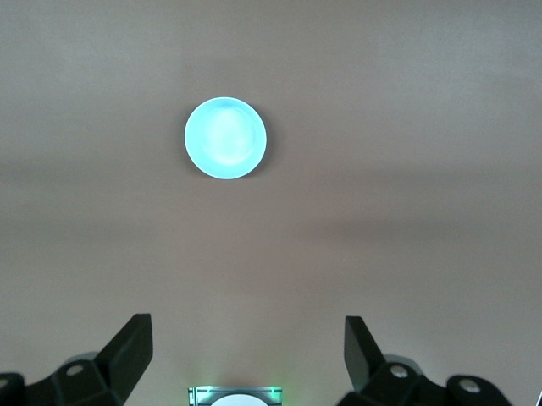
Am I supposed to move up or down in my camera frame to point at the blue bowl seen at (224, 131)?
up
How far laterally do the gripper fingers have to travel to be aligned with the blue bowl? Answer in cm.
left: 6.2
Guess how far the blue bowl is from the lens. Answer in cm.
51.7
